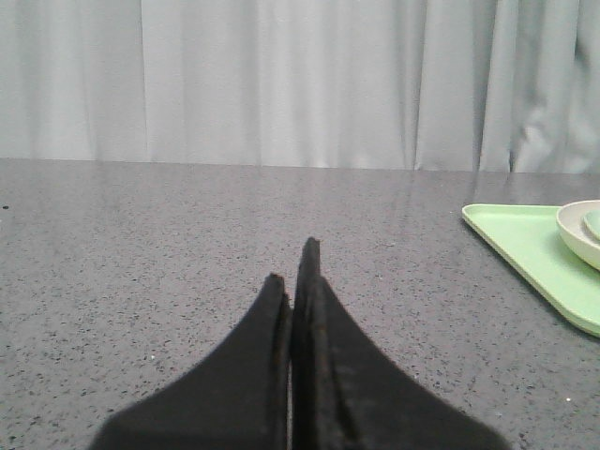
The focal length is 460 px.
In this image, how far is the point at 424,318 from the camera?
32.2cm

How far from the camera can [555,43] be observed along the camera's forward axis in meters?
0.729

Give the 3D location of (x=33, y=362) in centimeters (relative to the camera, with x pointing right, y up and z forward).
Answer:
(-15.2, -9.0, 26.3)

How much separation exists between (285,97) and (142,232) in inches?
14.30

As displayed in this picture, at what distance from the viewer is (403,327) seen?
0.310m

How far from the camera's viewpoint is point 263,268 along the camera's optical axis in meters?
0.389

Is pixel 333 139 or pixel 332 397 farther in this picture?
pixel 333 139

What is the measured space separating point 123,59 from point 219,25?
156mm

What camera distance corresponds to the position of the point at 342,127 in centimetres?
75.2

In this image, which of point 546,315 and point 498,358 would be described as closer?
point 498,358

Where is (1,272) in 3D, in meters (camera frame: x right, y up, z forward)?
(-0.237, -0.054, 0.368)

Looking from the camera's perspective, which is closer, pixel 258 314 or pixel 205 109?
pixel 258 314

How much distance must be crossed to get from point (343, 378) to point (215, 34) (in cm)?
70.5

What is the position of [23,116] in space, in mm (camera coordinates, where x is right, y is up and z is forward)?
(-433, 137, 725)

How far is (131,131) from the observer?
0.738 m

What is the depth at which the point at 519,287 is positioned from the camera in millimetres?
372

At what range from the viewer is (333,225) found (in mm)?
495

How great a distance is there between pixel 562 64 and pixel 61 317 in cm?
77.7

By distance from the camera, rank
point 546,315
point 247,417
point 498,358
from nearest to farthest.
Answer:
point 247,417 → point 498,358 → point 546,315

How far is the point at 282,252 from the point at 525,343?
208 millimetres

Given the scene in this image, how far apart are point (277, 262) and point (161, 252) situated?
0.105m

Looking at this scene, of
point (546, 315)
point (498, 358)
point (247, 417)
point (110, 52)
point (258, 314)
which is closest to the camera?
point (247, 417)

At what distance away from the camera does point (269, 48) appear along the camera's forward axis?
2.329 ft
